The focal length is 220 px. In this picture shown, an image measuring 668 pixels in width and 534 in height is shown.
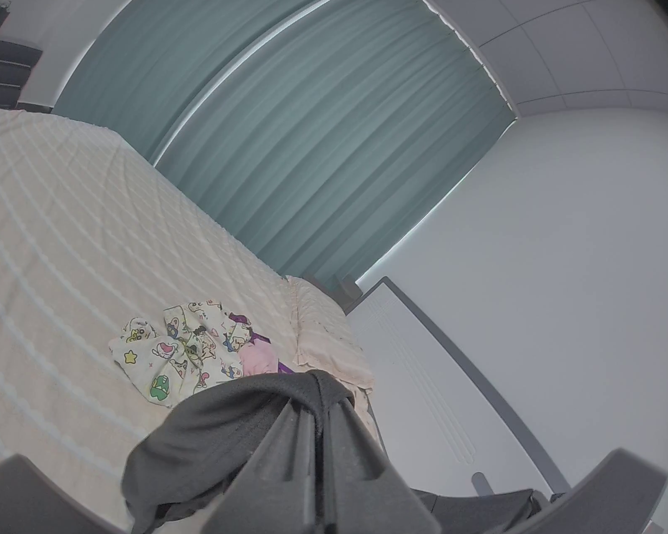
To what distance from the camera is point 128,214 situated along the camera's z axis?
21.48 inches

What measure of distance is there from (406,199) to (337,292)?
0.91m

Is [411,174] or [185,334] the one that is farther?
[411,174]

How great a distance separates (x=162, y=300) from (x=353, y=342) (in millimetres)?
873

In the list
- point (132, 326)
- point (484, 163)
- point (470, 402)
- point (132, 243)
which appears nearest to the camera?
point (132, 326)

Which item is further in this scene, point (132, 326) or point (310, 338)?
point (310, 338)

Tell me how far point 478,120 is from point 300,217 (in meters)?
1.75

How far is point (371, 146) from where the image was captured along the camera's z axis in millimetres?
1467

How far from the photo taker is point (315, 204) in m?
1.55

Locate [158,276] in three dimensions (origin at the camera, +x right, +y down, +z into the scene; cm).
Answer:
(-48.7, 1.9, 49.4)

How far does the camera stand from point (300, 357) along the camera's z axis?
0.73 m

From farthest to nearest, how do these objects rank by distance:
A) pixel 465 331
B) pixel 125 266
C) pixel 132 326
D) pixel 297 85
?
pixel 297 85, pixel 465 331, pixel 125 266, pixel 132 326

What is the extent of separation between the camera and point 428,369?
2.485ft

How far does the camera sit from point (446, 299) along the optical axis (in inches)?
38.19

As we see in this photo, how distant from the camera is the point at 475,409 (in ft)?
1.73

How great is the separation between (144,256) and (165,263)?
0.227 ft

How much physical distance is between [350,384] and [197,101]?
1972 millimetres

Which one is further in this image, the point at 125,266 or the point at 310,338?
the point at 310,338

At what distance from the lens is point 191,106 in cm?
113.1

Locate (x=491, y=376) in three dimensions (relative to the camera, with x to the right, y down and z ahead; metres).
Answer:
(0.527, 0.347, 0.571)

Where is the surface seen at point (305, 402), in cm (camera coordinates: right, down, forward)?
(-1.0, 5.1, 7.2)

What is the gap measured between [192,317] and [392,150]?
1643 mm

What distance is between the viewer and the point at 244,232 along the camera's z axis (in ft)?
4.98
